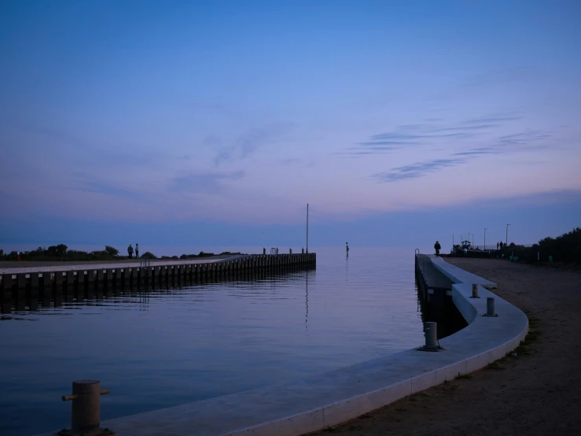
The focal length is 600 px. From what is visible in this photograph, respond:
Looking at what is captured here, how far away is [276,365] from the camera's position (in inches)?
581

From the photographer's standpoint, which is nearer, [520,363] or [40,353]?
[520,363]

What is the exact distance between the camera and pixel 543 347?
12844mm

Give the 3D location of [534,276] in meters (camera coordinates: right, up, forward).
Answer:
(14.75, -3.54, 36.56)

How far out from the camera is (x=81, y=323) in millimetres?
22469

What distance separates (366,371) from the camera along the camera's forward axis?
32.2 ft

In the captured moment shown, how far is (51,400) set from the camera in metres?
11.7

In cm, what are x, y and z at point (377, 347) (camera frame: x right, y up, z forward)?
(253, -375, 1752)

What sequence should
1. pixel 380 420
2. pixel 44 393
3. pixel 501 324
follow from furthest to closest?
pixel 501 324 → pixel 44 393 → pixel 380 420

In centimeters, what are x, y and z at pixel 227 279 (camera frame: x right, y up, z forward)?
(-523, -513, 5019)

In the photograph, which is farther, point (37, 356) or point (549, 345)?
point (37, 356)

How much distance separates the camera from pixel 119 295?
34.4 m

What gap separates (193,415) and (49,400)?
5.76 meters

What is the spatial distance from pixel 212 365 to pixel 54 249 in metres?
57.0

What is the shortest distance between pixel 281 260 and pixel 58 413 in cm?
6498

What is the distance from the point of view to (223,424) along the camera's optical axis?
680 cm

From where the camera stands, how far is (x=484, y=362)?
11008 millimetres

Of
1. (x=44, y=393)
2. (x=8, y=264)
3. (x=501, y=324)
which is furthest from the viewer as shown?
(x=8, y=264)

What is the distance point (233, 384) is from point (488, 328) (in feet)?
19.9

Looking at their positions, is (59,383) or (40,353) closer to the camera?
(59,383)

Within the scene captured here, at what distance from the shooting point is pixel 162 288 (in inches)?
1567

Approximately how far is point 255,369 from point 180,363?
6.75 ft

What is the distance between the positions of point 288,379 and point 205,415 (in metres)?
6.12
